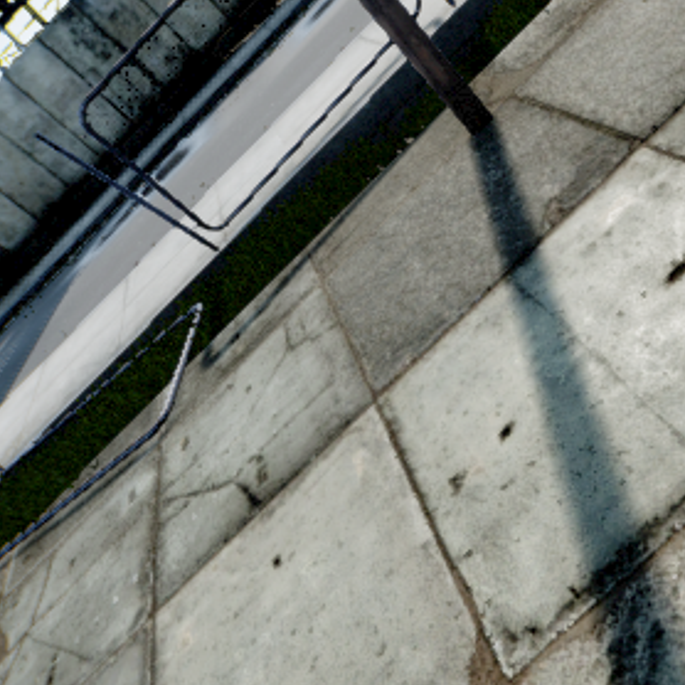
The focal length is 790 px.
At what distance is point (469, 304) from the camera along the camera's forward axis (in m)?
4.45

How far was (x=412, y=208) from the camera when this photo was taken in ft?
19.4

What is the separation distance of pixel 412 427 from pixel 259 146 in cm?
796

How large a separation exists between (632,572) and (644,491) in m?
0.32

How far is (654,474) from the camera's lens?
109 inches

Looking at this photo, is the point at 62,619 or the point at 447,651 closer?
the point at 447,651

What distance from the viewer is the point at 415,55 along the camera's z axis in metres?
5.62

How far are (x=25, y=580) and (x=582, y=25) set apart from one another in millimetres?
6310

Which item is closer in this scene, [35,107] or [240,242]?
[240,242]

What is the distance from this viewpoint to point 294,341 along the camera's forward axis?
19.5 feet

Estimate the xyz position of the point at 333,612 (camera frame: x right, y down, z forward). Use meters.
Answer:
(-0.03, 1.24, 3.61)

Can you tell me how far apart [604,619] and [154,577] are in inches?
133

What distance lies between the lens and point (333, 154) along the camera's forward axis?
351 inches

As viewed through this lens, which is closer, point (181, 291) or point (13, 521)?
point (13, 521)

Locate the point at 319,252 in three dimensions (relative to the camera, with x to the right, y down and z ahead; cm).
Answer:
(-17, -76, 678)

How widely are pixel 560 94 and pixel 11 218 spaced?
19.4 meters

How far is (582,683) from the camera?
8.06 feet

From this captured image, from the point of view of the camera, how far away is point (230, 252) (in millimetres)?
9188

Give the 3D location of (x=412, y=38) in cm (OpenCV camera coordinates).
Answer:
(51, -214, 555)

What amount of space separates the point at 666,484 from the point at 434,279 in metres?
2.49

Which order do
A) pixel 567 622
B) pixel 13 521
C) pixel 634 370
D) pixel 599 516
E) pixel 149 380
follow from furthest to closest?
1. pixel 13 521
2. pixel 149 380
3. pixel 634 370
4. pixel 599 516
5. pixel 567 622

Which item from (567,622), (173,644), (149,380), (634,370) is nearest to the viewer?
(567,622)

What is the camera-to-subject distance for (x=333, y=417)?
4.77 meters
